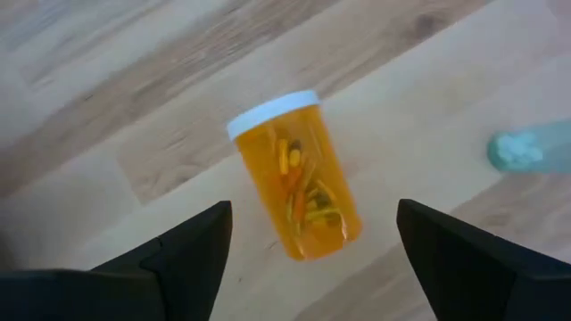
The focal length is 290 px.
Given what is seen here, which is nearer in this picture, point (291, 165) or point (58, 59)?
point (291, 165)

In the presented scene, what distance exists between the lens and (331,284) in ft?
0.520

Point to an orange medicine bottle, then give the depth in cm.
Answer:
(294, 182), 13.2 cm

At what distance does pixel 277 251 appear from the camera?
159mm

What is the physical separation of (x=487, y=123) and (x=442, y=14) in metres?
0.066

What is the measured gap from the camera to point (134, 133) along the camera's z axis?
16.1 centimetres

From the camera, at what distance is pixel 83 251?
160mm

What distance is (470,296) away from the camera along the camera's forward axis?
7.0 centimetres

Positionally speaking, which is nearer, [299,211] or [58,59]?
[299,211]

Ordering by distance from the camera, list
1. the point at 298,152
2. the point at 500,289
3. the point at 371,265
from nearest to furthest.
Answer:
1. the point at 500,289
2. the point at 298,152
3. the point at 371,265

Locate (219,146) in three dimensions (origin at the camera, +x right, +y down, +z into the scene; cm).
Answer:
(-3.8, -0.9, 16.1)

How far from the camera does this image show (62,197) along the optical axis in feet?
0.528

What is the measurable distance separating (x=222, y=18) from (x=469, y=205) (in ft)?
0.567

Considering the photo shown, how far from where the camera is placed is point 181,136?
16.1 cm

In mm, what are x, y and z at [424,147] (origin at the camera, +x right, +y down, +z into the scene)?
(75, -9, 159)

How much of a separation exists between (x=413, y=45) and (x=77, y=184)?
204mm

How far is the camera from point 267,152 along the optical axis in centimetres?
13.1

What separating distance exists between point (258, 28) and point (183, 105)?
60 millimetres
